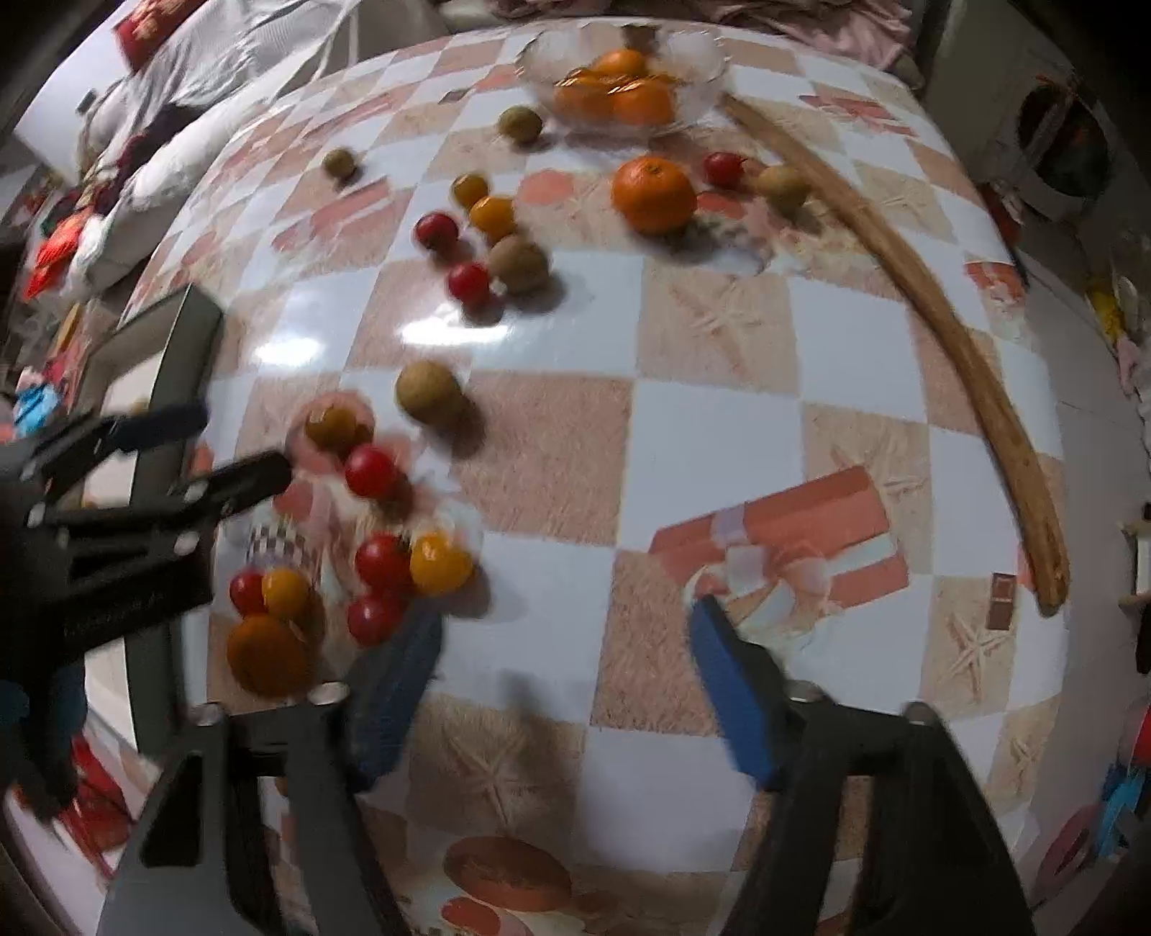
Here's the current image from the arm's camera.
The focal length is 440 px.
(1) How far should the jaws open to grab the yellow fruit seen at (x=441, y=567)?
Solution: Close to 22 millimetres.
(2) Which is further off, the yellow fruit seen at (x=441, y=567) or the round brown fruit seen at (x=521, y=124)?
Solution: The more distant is the round brown fruit.
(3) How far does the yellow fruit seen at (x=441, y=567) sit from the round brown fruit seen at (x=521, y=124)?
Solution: Around 236 millimetres.
